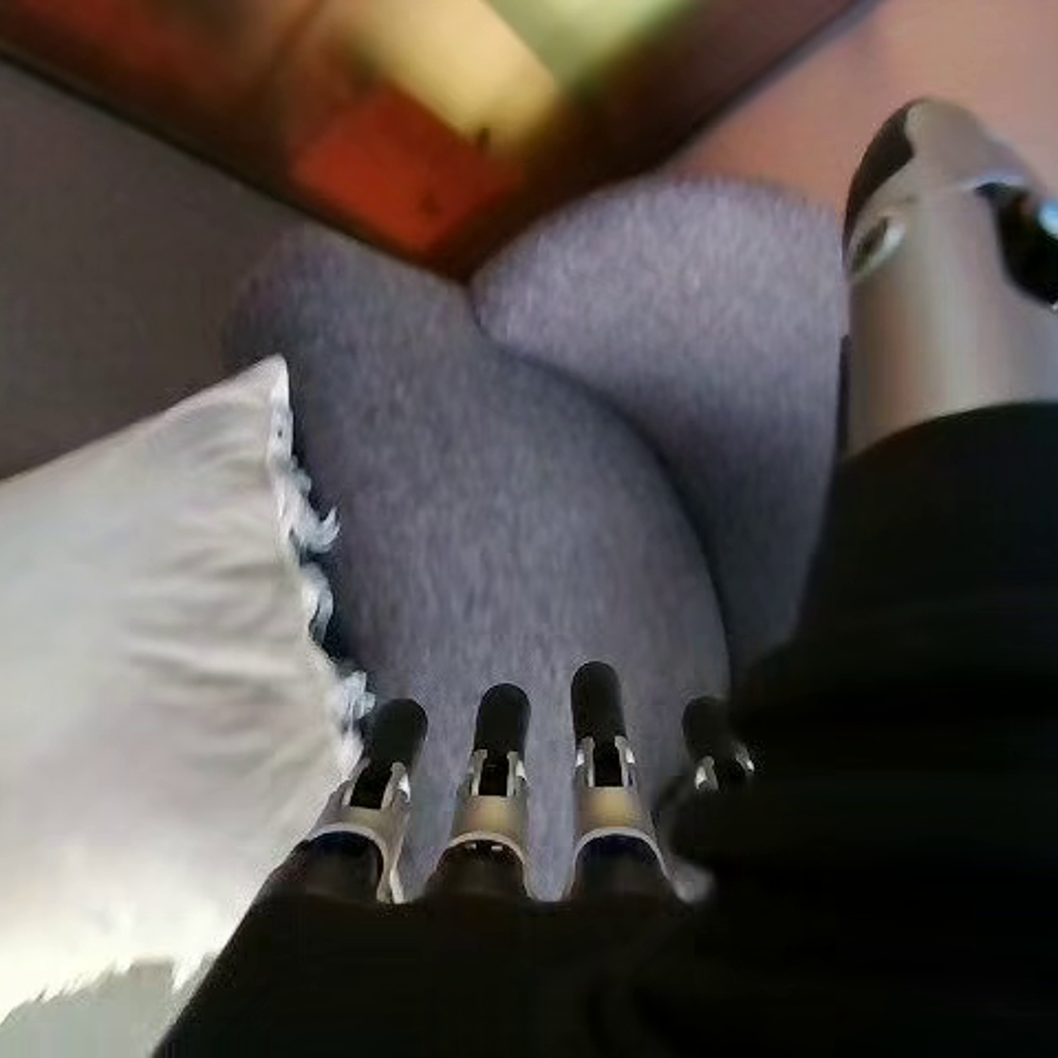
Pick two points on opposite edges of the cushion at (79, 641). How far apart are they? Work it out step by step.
Actual size ≈ 32.6 cm
Opposite edges: (37, 469), (159, 961)
Size in the image = √((159 − 37)² + (961 − 469)²) = 507 px
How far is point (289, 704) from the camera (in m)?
0.42
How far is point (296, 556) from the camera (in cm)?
46.9
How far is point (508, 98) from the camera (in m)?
1.06
